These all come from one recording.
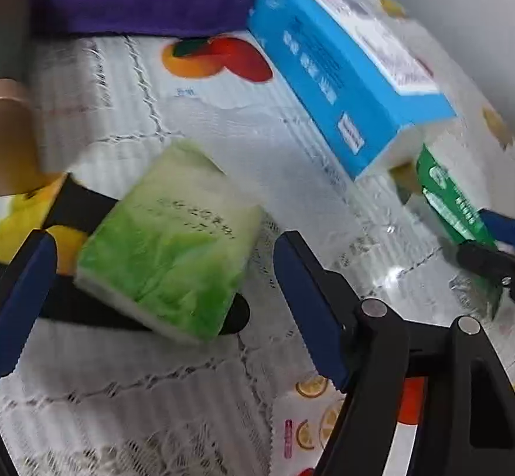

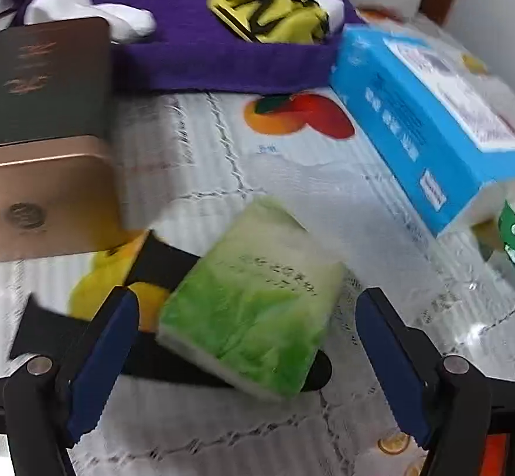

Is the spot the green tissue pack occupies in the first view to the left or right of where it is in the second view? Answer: left
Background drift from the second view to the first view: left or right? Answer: left
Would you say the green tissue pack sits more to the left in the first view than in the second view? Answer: yes
